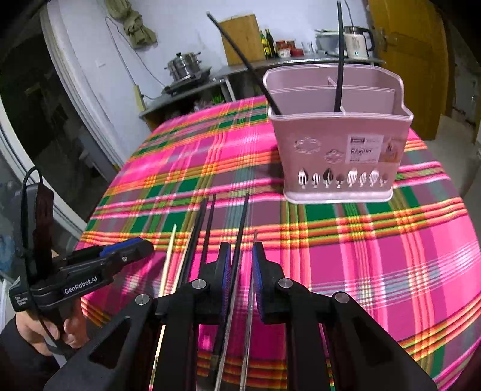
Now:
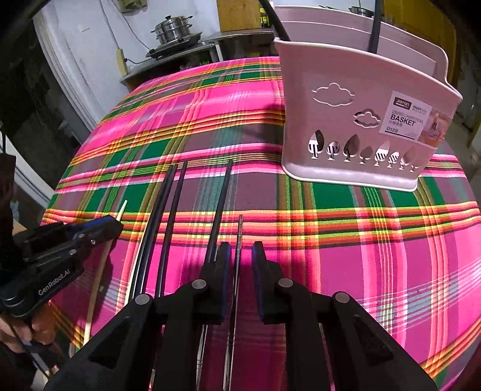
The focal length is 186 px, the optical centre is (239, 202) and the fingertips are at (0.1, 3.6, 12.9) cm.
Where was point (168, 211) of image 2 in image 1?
[204, 230]
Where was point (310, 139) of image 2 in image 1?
[299, 174]
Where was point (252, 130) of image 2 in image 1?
[262, 168]
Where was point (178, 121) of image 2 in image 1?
[204, 162]
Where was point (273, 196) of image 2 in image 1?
[277, 215]
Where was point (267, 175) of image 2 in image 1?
[273, 201]
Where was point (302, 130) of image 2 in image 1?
[293, 170]
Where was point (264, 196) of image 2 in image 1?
[271, 216]
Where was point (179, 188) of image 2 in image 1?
[211, 214]
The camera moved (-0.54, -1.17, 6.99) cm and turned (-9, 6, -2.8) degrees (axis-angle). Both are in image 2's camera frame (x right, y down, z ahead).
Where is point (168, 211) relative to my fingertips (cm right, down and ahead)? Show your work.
Same point in image 1: (204, 230)
Lens distortion: too large to triangulate
Depth ≈ 16.1 cm
Right of the camera ≈ -6.5 cm
Down from the camera ≈ 0.8 cm
Offset = (right, down, depth) - fingertips = (-6.5, 0.8, 16.1) - (0.1, 3.6, 12.9) = (-6.6, -2.8, 3.2) cm
Between the fingers? no
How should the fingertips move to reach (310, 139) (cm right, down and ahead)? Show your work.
Same point in image 1: (299, 174)
Lens distortion: too large to triangulate
Depth ≈ 12.2 cm
Right of the camera ≈ 5.1 cm
Down from the camera ≈ -4.5 cm
Offset = (right, down, depth) - fingertips = (5.1, -4.5, 12.2) - (0.1, 3.6, 12.9) = (5.0, -8.1, -0.7) cm
Between the fingers? no
